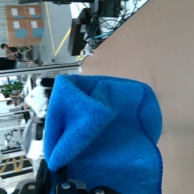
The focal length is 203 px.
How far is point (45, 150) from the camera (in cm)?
14.7
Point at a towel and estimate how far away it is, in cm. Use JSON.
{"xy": [108, 137], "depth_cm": 15.6}
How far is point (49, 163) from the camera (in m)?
0.141
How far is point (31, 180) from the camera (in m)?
0.125
